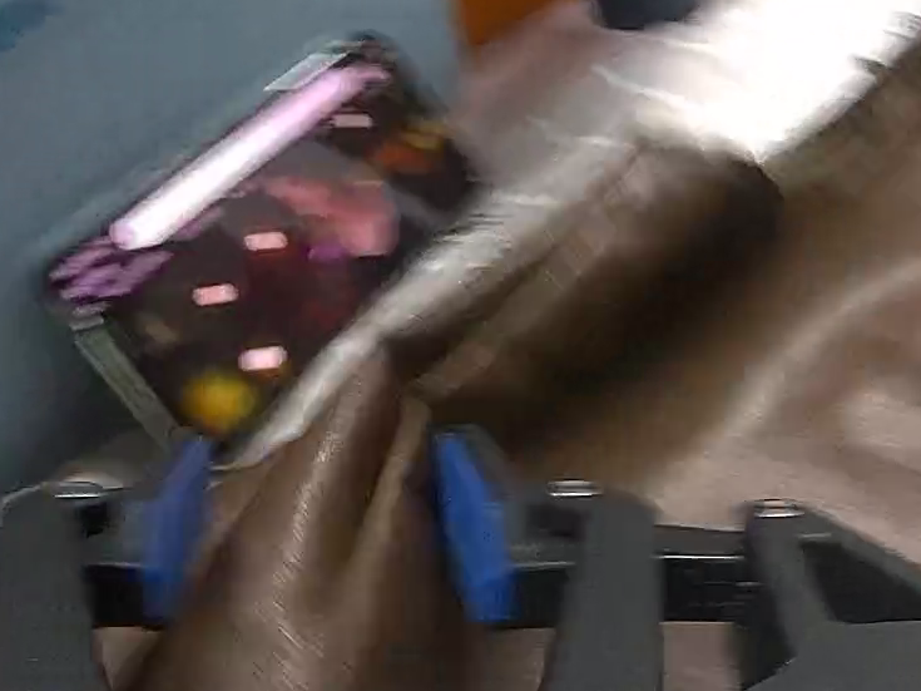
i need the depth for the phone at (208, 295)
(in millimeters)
256 mm

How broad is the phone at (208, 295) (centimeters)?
7 cm

